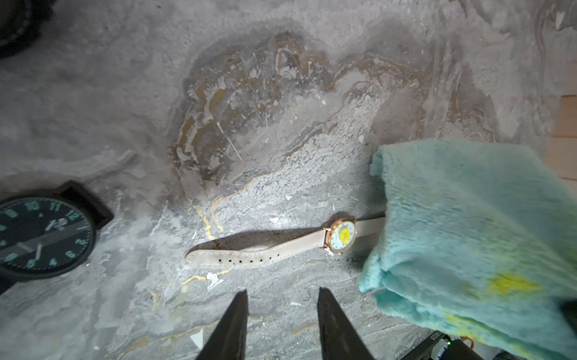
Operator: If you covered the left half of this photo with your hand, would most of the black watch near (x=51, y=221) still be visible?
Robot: No
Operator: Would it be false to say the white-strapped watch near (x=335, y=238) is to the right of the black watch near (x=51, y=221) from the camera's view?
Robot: No
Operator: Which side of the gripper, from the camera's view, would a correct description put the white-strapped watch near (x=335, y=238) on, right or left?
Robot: Right
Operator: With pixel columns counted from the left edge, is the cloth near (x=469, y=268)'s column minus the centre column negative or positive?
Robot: Positive
